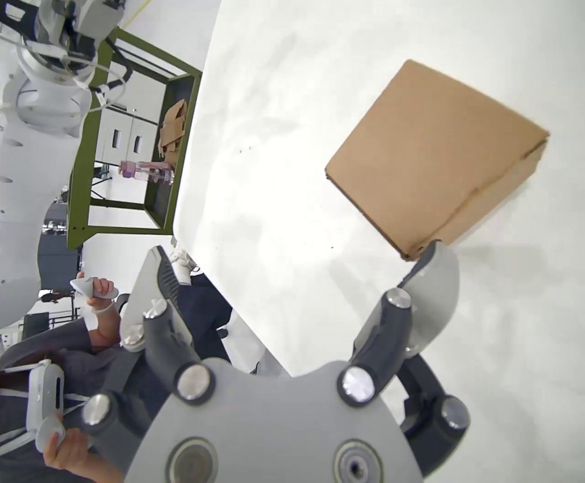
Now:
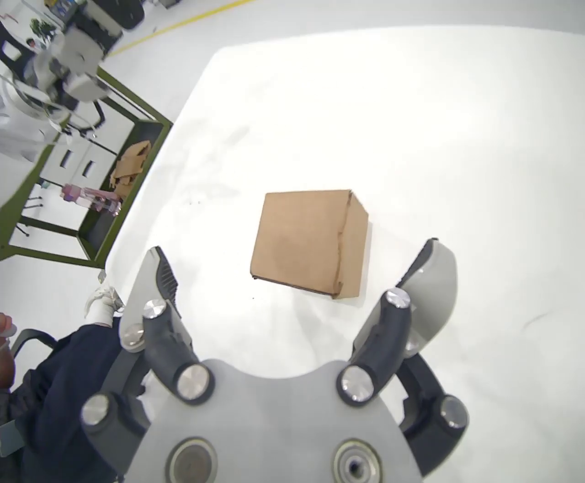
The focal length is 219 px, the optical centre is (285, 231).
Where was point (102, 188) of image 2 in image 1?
[154, 160]
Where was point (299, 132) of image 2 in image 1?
[368, 19]
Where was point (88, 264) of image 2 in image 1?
[160, 232]
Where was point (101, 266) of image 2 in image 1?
[170, 232]
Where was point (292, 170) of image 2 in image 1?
[366, 76]
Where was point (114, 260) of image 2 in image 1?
[180, 225]
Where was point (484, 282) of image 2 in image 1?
out of view
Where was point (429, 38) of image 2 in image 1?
out of view
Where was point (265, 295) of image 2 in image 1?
[349, 243]
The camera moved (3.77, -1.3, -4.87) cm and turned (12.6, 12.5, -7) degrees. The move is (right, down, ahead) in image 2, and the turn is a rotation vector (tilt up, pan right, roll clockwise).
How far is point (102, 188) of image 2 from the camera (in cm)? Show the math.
Match in image 1: (154, 160)
Lens distortion: small
Without the rotation = (154, 160) rotated by (-12.6, -12.5, 7) degrees = (98, 183)
Disparity in y = 183 − 188 = -5 px, too small to triangulate
Depth ≈ 91.7 cm
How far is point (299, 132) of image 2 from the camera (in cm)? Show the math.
Match in image 1: (368, 19)
Lens distortion: too large to triangulate
Depth ≈ 31.9 cm
